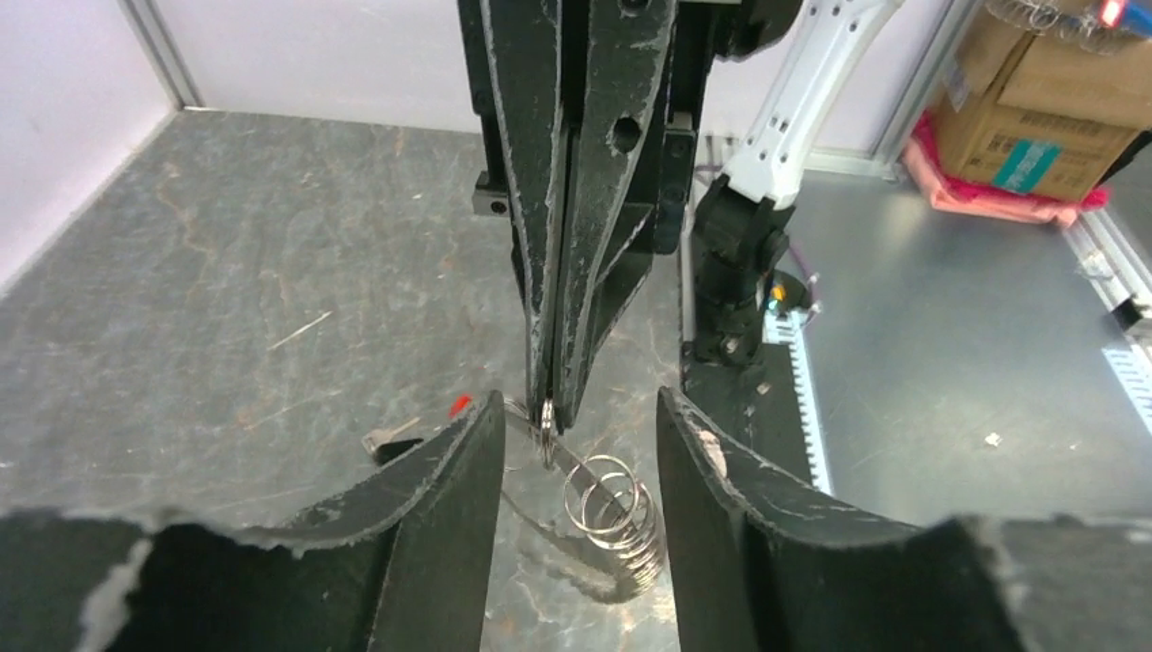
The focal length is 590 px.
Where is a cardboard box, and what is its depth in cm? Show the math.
Position in the image: (1018, 148)
Edge pixels: (948, 71), (1097, 182)
Span in pixels = sqrt((1097 - 948)^2 + (182 - 71)^2) = 186 px
Actual span: about 22.2 cm
Depth = focal length * actual span / span in pixels = 590 * 22.2 / 186 = 70.4 cm
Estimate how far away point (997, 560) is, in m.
0.03
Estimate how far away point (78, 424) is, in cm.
51.4
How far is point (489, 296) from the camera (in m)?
0.64
